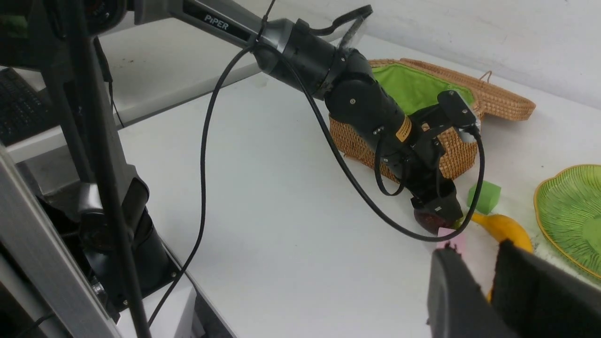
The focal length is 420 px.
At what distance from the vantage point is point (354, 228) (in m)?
0.66

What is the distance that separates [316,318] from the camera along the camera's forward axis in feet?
1.79

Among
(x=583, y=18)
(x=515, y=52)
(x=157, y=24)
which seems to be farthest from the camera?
(x=157, y=24)

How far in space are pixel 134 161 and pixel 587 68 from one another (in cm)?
93.5

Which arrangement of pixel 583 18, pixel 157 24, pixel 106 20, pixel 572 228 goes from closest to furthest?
1. pixel 106 20
2. pixel 572 228
3. pixel 583 18
4. pixel 157 24

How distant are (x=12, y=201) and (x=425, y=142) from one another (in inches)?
16.83

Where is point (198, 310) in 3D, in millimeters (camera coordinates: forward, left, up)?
(622, 162, -194)

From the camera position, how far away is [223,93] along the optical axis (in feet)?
3.56

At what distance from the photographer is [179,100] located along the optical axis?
1180 millimetres

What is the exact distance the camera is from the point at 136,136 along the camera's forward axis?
960 millimetres

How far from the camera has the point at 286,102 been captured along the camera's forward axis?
3.326ft

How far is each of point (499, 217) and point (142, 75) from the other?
3.514 ft

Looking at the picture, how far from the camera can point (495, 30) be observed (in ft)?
3.17

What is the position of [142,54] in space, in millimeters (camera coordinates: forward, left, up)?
(1411, 549, 404)

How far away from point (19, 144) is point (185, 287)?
51.5 cm

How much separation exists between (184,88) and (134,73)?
9.04 inches

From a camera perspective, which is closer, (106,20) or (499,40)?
(106,20)

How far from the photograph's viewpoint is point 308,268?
2.007ft

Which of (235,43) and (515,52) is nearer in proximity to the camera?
(235,43)

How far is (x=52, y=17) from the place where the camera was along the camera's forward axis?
381 mm

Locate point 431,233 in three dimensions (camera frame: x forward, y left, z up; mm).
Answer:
(629, -179, -84)

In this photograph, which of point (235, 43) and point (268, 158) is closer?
point (235, 43)

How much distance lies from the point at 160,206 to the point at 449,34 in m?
0.80
